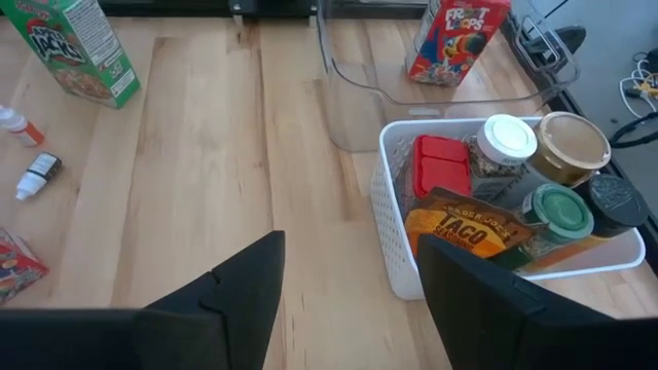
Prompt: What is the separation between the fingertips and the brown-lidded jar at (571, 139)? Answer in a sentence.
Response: Measured from the fingertips, the brown-lidded jar at (571, 139) is 10.0 inches away.

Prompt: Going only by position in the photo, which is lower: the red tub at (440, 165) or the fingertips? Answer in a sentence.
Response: The fingertips are lower in the photo.

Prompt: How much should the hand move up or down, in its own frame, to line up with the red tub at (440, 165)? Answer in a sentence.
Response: The TCP, moving up or down in the gripper's frame to center on the red tub at (440, 165), needs to go 1.0 inches down.

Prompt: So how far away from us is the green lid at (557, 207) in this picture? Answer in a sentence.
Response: From where the picture was taken, the green lid at (557, 207) is about 9.3 inches away.

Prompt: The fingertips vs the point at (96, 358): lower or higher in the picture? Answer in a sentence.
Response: The fingertips are higher in the picture.

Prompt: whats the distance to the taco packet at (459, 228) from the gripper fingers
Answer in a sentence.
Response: The distance separating the taco packet at (459, 228) from the fingertips is 6.8 inches.

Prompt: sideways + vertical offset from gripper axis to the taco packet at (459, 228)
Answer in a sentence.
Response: In gripper coordinates, pointing the fingers straight at the taco packet at (459, 228) calls for a shift of 3.6 inches to the right and 2.5 inches down.

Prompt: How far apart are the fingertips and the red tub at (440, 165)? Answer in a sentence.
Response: The gap from the gripper tips to the red tub at (440, 165) is around 7.5 inches.

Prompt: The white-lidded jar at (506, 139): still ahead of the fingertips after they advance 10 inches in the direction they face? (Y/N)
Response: N.

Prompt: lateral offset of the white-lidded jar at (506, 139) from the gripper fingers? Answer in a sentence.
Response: To be in line with the white-lidded jar at (506, 139), the fingertips should slide 5.3 inches to the right.

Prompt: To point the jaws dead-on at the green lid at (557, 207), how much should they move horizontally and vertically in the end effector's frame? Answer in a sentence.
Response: The in-plane displacement from the gripper axis to the green lid at (557, 207) amounts to 6.1 inches to the right and 1.6 inches down.

